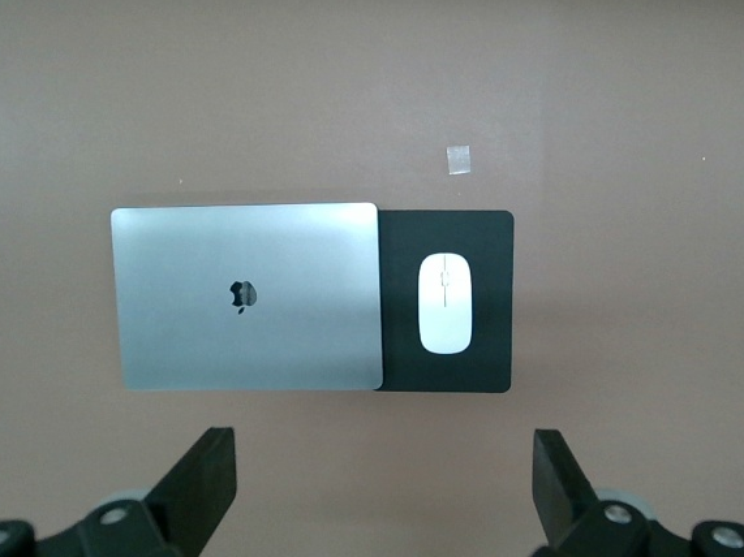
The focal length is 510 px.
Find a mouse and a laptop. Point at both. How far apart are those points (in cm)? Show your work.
Mouse: at (446, 312), depth ≈ 56.6 cm
Laptop: at (244, 297), depth ≈ 56.2 cm
Gap across the image ≈ 22.6 cm
Depth gap = 56.6 − 56.2 = 0.4 cm
Distance = √(gap across the image² + depth gap²) = √(22.6² + 0.4²) = 22.6 cm
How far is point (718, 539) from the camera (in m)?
0.094
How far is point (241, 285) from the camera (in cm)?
56.1
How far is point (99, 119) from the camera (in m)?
0.566
